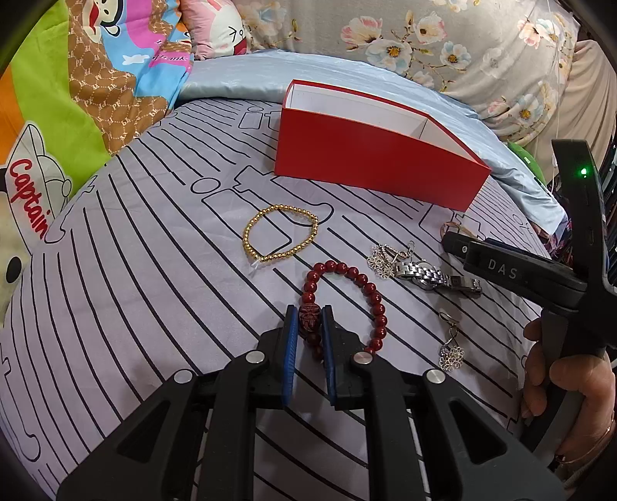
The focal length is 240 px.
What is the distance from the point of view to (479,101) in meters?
0.81

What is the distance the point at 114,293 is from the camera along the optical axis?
0.355ft

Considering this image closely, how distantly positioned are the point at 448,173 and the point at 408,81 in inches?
39.78

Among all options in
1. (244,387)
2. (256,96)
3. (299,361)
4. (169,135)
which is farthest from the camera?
(256,96)

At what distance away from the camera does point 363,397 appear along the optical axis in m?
0.06

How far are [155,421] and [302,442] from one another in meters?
0.07

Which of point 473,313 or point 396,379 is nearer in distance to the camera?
point 396,379

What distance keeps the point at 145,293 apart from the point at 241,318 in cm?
6.2

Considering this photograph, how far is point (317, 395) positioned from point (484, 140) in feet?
2.74

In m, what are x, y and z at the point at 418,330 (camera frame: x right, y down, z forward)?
(0.071, 0.051, 0.135)

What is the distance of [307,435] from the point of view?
86 mm

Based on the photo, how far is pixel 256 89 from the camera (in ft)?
1.10

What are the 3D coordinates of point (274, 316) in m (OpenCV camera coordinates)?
(-0.019, 0.036, 0.125)

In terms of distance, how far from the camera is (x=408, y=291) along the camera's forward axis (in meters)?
0.15

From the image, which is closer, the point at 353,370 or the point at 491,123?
the point at 353,370

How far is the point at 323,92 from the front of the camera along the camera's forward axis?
0.29m

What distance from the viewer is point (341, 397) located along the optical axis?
0.205 ft
